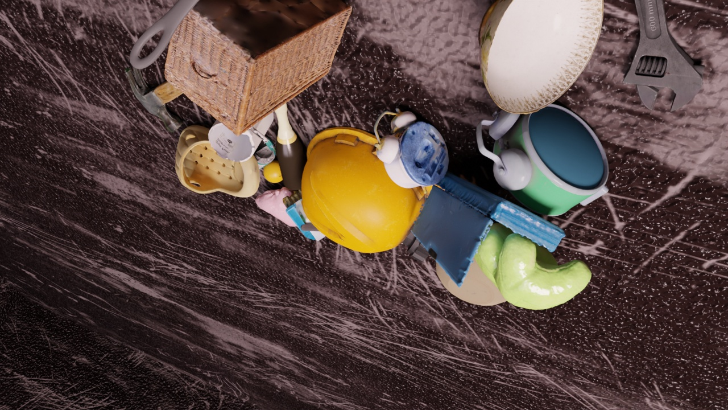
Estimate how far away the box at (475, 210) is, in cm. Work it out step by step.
Opposite edges: (431, 189), (554, 250)
True size ≈ 17.7 cm
Size in pixels = √((554 − 431)² + (250 − 189)²) = 137 px
Focal length ≈ 520 px
Distance = focal length × true size / size in pixels = 520 × 17.7 / 137 = 67.2 cm
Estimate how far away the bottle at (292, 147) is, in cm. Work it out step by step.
Opposite edges: (278, 107), (300, 190)
True size ≈ 13.9 cm
Size in pixels = √((300 − 278)² + (190 − 107)²) = 86 px
Distance = focal length × true size / size in pixels = 520 × 13.9 / 86 = 84.0 cm
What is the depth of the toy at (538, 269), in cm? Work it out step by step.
Opposite edges: (478, 246), (579, 292)
True size ≈ 15.9 cm
Size in pixels = √((579 − 478)² + (292 − 246)²) = 111 px
Distance = focal length × true size / size in pixels = 520 × 15.9 / 111 = 74.5 cm
